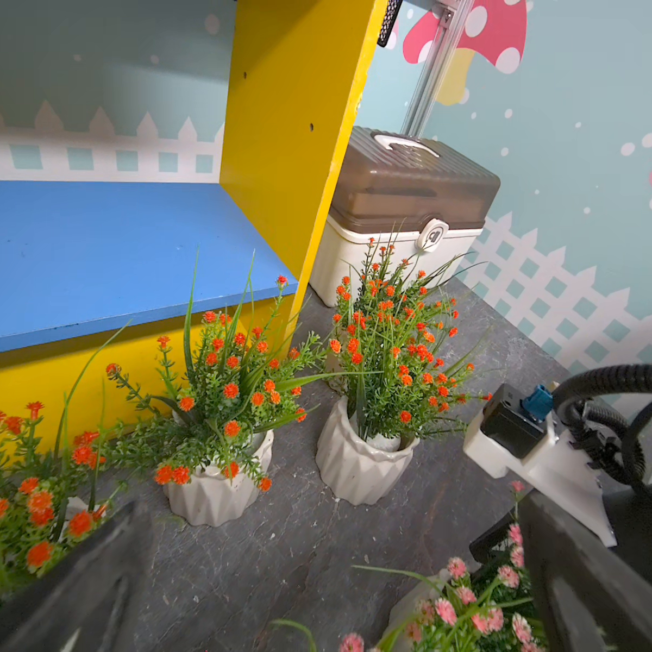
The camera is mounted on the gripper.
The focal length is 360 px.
### How much more must the gripper move forward for its fingers to be level with the white pot at x=359, y=469, in m?
0.176 m

### L/R offset to the white pot at x=359, y=469 from the tips, in m?
0.024 m to the right

